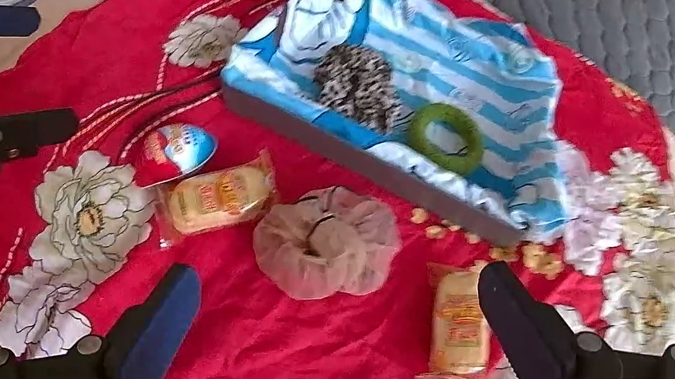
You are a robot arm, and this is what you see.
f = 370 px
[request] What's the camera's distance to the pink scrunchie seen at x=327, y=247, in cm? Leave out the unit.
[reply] 23.2
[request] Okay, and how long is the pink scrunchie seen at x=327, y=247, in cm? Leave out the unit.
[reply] 10.8
